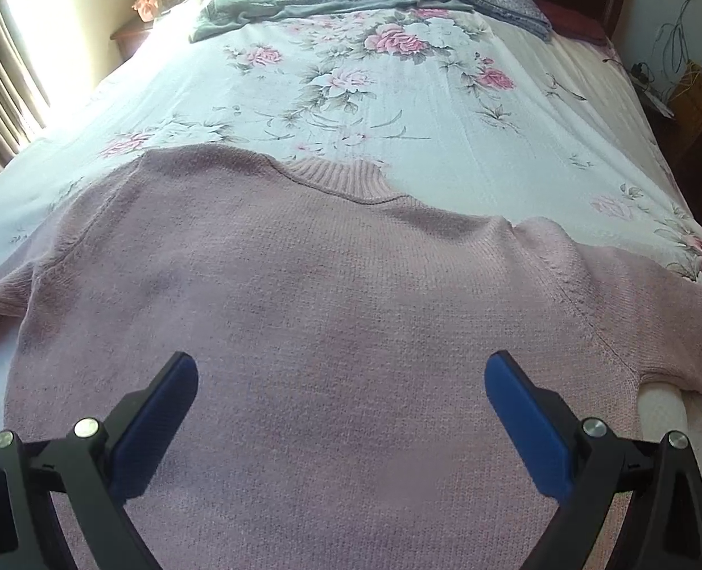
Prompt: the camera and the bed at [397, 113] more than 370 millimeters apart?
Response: Yes.

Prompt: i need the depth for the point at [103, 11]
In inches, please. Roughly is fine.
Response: Approximately 35 inches.

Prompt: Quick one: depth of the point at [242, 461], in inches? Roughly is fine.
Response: Approximately 6 inches.

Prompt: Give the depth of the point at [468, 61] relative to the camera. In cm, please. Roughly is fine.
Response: Approximately 63 centimeters.

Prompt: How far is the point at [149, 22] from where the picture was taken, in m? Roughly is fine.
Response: Approximately 1.04 meters.

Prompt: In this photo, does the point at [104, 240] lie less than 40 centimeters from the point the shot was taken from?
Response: Yes.

